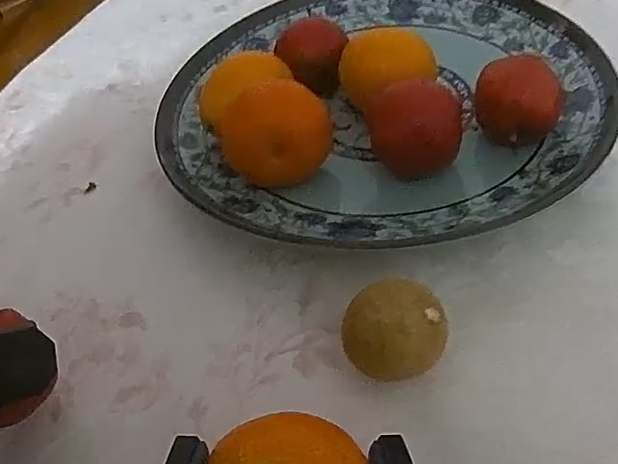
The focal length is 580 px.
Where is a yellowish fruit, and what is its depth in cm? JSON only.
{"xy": [393, 323], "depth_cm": 13.8}
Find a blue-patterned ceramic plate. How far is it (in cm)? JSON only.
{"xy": [471, 24], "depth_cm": 23.3}
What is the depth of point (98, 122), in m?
0.260
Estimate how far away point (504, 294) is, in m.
0.159
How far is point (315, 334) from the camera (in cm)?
16.5
